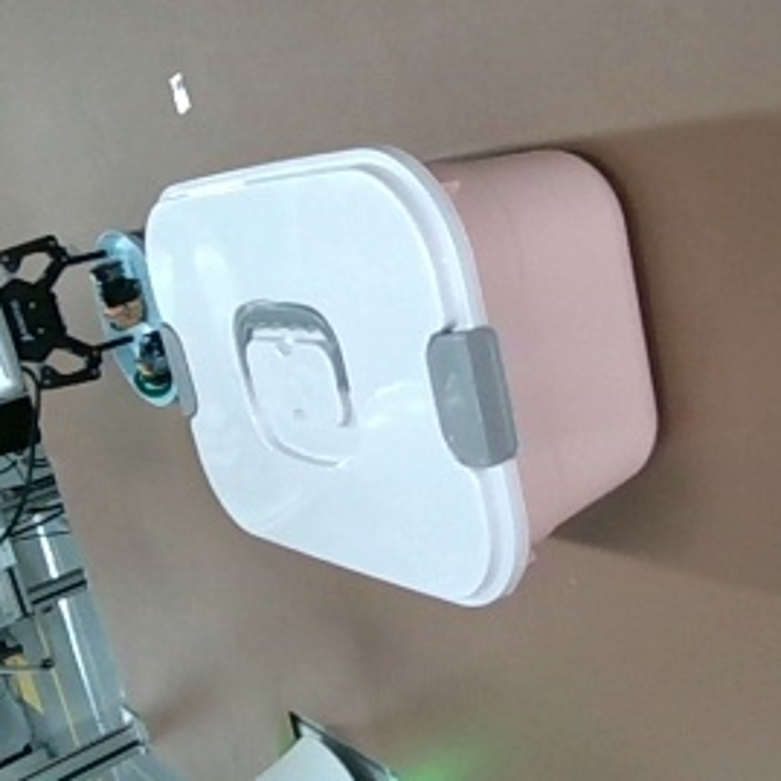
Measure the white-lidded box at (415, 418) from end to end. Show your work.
True size ≈ 23.3 cm
Edges: (371, 150), (445, 597)
Size in the image = sqrt((445 - 371)^2 + (597 - 150)^2) = 453 px
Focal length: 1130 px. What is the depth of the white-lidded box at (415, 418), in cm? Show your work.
Depth = focal length * true size / size in the image = 1130 * 23.3 / 453 = 58.1 cm
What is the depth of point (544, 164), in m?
0.60
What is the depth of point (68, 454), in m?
1.55
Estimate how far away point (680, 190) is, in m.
0.59
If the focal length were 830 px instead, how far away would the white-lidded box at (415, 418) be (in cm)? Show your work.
Depth = focal length * true size / size in the image = 830 * 23.3 / 453 = 42.7 cm
